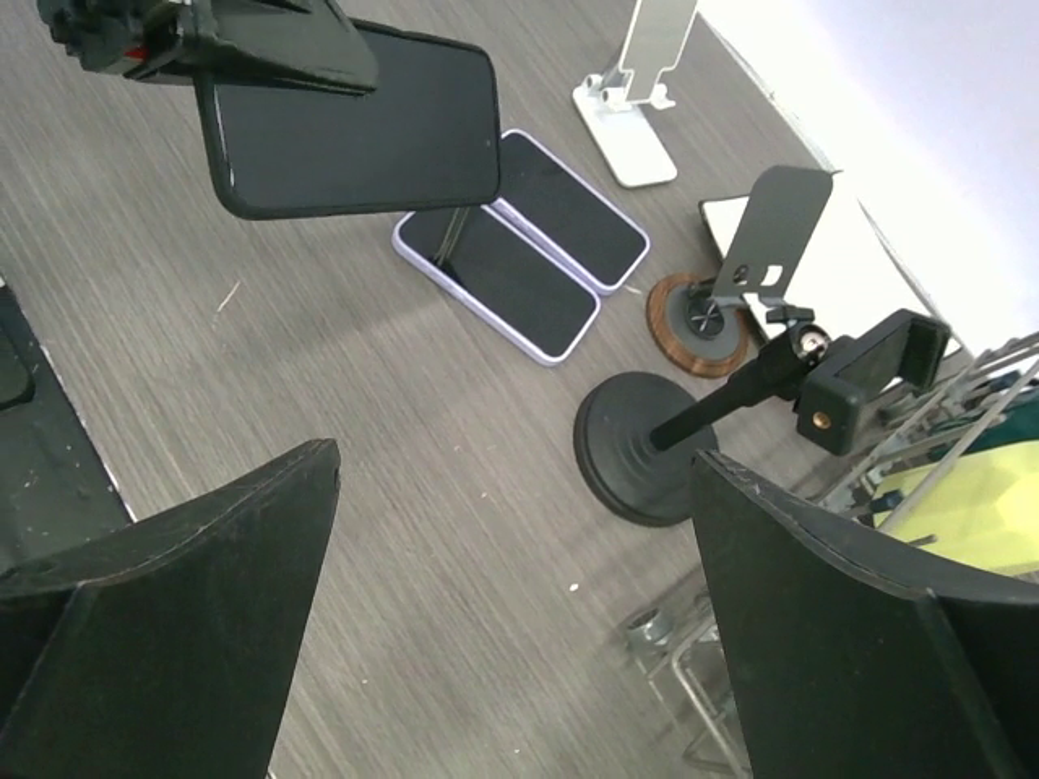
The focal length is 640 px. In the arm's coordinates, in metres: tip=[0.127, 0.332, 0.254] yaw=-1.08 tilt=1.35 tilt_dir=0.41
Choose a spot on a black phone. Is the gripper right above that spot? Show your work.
Black phone: at (413, 145)
Spot straight below the gripper: (377, 602)
Offset right in the image: about -0.023 m (as if seen from straight overhead; perspective puts the point's pixel right of the landing spot)
Offset up in the image: about 0.175 m
Image right, in the arm's axes = (cos(yaw), sin(yaw)) = (cos(-1.08), sin(-1.08)) = (0.471, -0.882)
Image up, in the arm's axes = (-sin(yaw), cos(yaw)) = (0.882, 0.471)
Move = offset right * image right + offset up * image up = -0.023 * (0.471, -0.882) + 0.175 * (0.882, 0.471) = (0.144, 0.103) m
Target = tip + move = (0.127, 0.332) + (0.144, 0.103) = (0.271, 0.435) m
Distance to move = sqrt(0.144^2 + 0.103^2) = 0.177 m
Lined up (within 0.02 m)? 0.177 >= 0.02, so no
